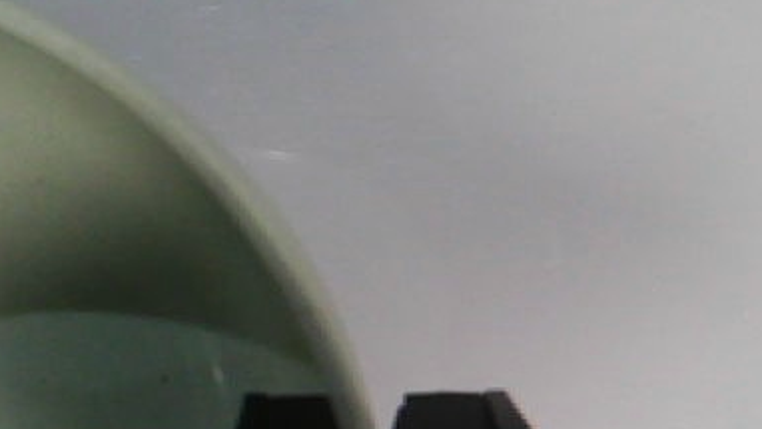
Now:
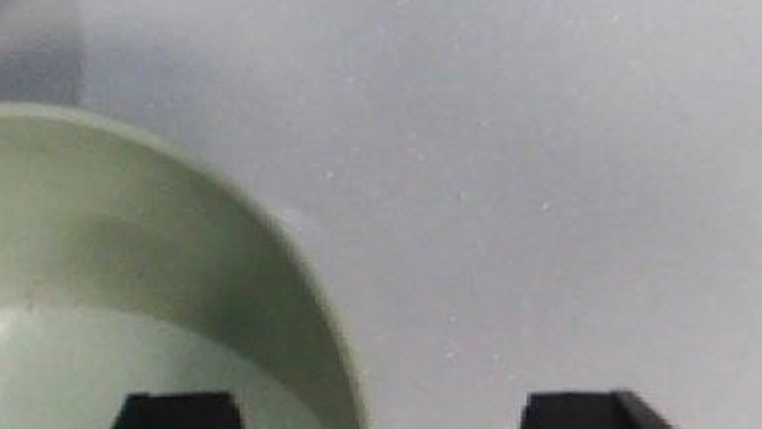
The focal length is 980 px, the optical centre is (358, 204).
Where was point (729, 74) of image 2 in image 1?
out of view
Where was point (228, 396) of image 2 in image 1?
on the gripper
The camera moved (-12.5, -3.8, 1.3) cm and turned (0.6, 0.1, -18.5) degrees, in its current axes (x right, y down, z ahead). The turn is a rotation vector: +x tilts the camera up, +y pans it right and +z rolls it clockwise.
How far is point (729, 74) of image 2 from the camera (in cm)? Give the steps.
Same point in image 1: out of view, so can't triangulate
Depth by eye ≈ 21.9 cm
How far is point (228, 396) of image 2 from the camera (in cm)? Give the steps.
Same point in image 1: it moves with the camera, so can't triangulate
Depth by eye ≈ 10.6 cm
